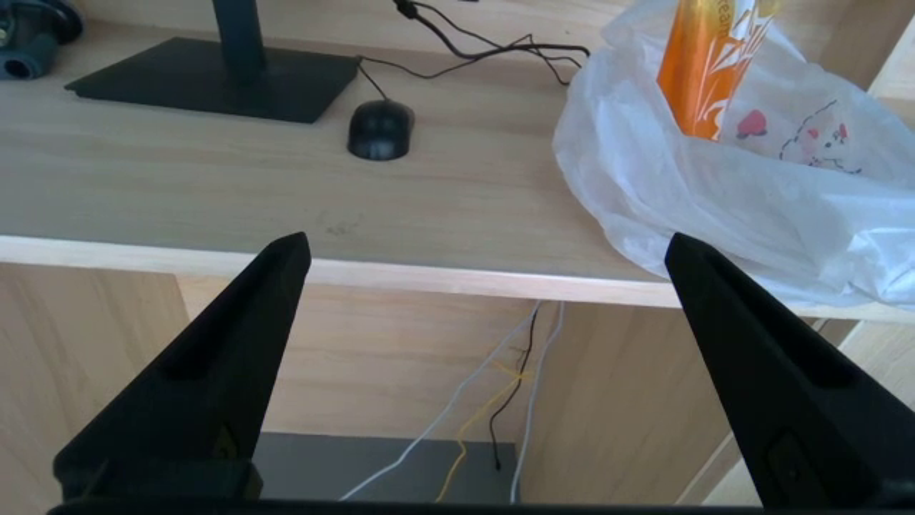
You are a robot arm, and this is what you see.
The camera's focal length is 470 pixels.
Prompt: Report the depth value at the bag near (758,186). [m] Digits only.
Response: 0.213

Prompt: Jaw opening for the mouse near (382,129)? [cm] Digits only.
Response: 4.9

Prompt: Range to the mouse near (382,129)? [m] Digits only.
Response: 0.370

